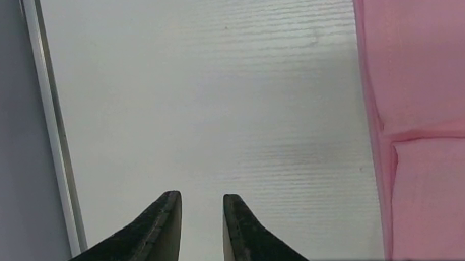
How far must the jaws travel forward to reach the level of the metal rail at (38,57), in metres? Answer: 0.182 metres
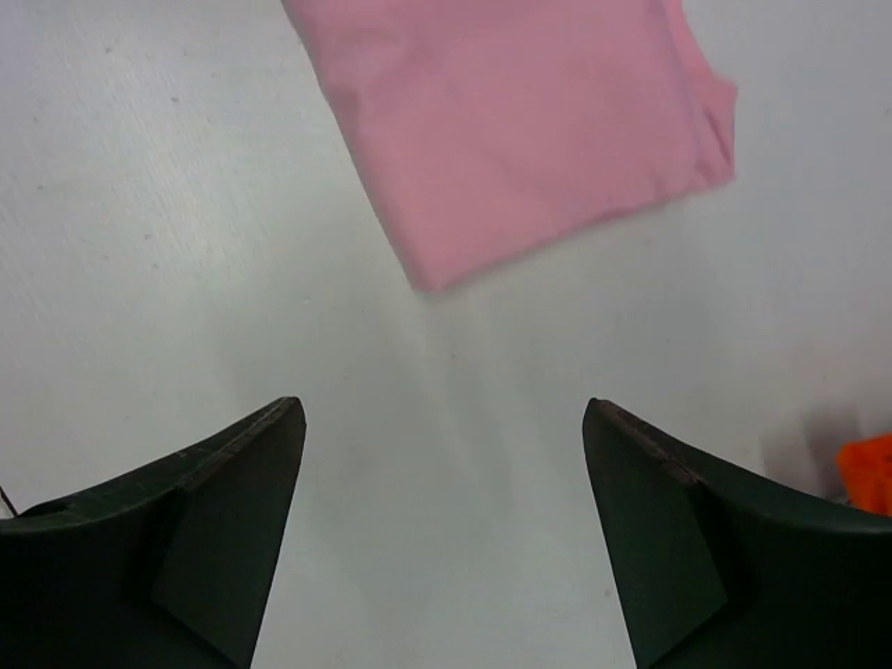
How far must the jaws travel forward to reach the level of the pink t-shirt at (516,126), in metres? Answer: 0.219 metres
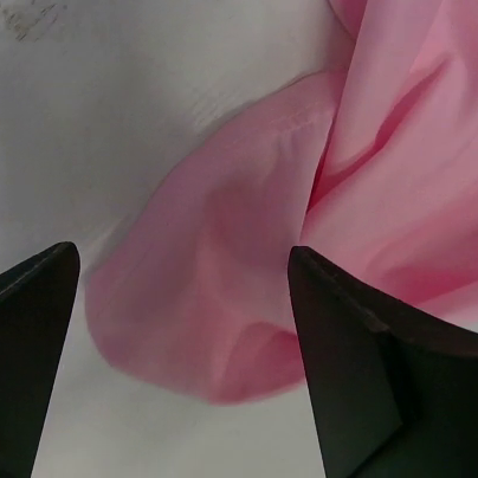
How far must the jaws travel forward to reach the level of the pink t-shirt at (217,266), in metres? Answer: 0.012 metres
